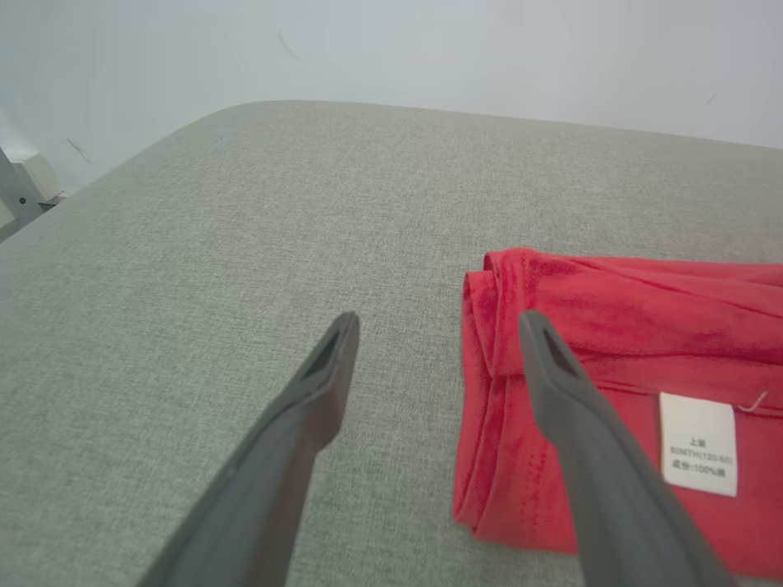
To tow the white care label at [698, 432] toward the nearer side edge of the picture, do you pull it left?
No.
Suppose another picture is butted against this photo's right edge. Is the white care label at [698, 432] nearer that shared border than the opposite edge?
Yes.
